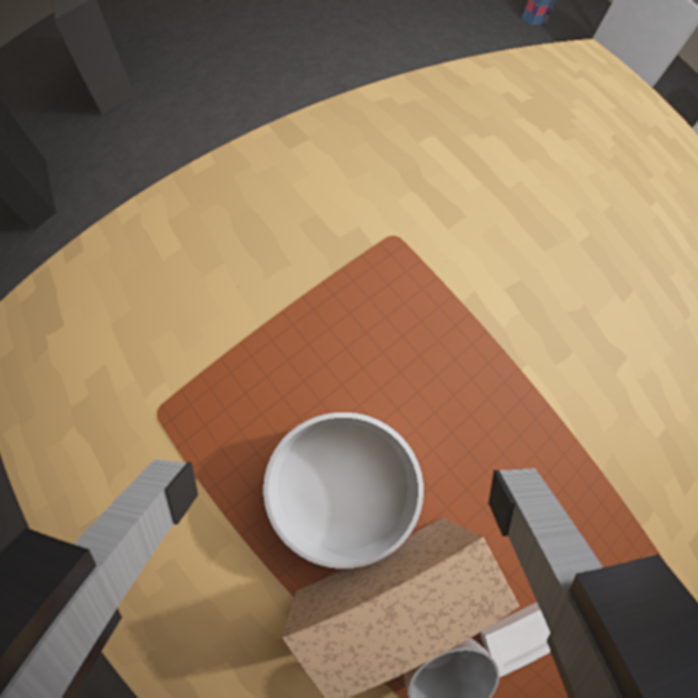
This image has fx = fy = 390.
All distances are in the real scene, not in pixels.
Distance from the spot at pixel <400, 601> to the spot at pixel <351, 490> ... 11.1 cm
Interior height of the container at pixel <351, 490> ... 4.1 cm
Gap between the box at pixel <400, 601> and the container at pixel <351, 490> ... 0.6 cm
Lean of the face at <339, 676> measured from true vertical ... 90 degrees
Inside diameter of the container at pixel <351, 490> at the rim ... 10.4 cm
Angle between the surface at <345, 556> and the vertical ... 2 degrees
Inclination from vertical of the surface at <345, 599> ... 0 degrees
